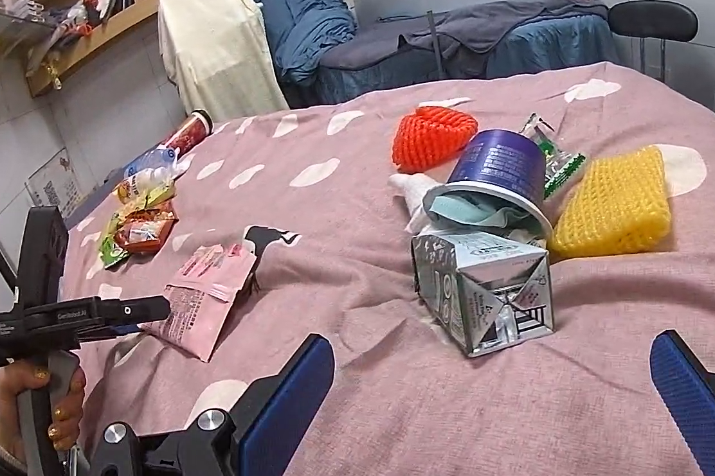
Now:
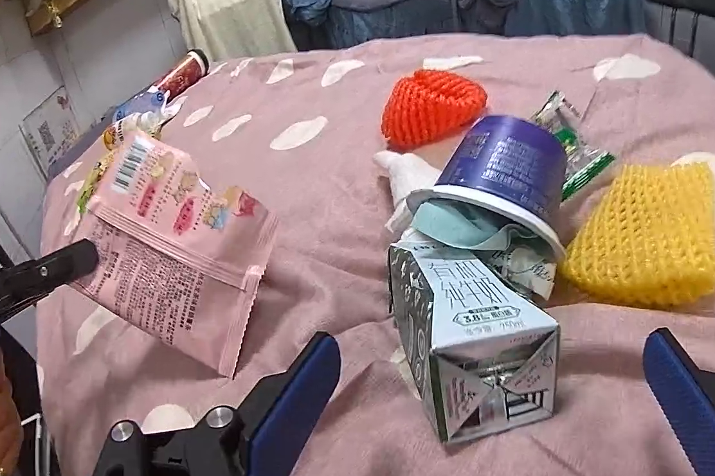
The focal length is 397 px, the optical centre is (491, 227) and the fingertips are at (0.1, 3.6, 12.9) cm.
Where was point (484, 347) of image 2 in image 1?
[495, 268]
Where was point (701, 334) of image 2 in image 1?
[662, 263]
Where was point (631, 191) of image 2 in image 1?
[599, 177]
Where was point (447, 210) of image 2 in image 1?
[456, 199]
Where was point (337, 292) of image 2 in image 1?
[371, 278]
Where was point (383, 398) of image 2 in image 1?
[417, 344]
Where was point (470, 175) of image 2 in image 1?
[471, 173]
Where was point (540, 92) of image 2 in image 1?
[521, 118]
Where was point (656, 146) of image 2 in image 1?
[619, 145]
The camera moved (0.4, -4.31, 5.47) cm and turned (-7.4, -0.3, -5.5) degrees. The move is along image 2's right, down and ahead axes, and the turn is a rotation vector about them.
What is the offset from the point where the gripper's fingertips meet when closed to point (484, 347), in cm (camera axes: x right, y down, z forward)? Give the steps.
Same point in image 1: (495, 268)
Lens distortion: small
Without the rotation = (495, 268) rotated by (7.4, 0.3, 5.5) degrees = (496, 217)
Parallax in y = 217 − 347 = -130 px
Pixels from centre = 217 − 227 = -10 px
Depth = (focal length × move down − pixels from centre × move ahead) / parallax = (397 × (-4.31) − (-10) × 5.47) / (-130) = (-1711.07 − (-54.7)) / (-130) = -1656.37 / (-130) = 12.7 cm
Right of the camera = (x − centre x) × depth / focal length = (484 − 491) × 12.7 / 397 = -0.2 cm
Down from the camera = (y − centre y) × depth / focal length = (347 − 227) × 12.7 / 397 = 3.8 cm
From the fingertips = (right, down, depth) − fingertips = (-0.2, 3.8, 12.7) − (0.1, 3.6, 12.9) = (-0.3, 0.2, -0.2) cm
Would closing now pinch that exact spot? yes
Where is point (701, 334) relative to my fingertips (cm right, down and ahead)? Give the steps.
Same point in image 1: (662, 263)
Lens distortion: too large to triangulate
Depth ≈ 14.2 cm
Right of the camera ≈ 8.6 cm
Down from the camera ≈ 4.4 cm
From the fingertips = (right, down, depth) − fingertips = (8.6, 4.4, 14.2) − (0.1, 3.6, 12.9) = (8.5, 0.8, 1.3) cm
Would closing now pinch that exact spot? no
